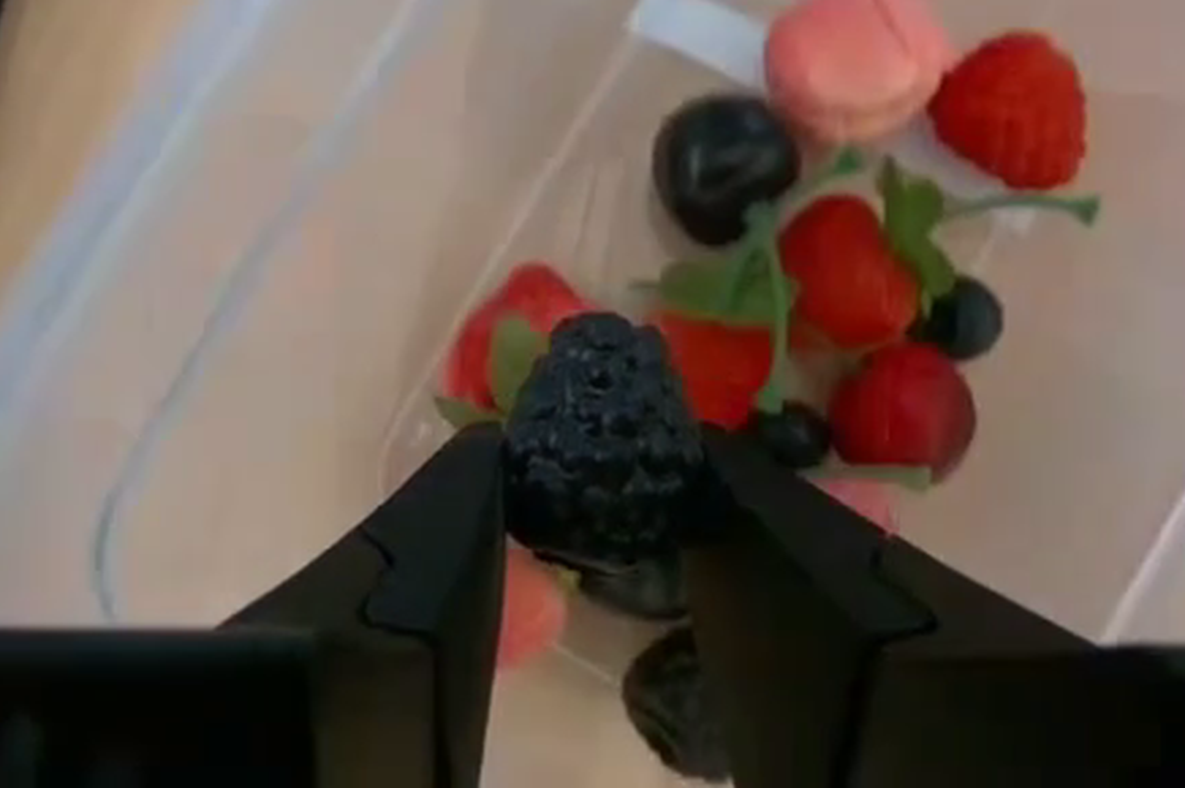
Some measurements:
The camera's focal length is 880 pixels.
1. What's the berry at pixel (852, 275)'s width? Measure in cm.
about 1.8 centimetres
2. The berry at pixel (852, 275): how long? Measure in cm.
about 2.5 centimetres
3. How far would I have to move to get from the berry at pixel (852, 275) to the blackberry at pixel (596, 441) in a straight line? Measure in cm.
about 7.2 centimetres
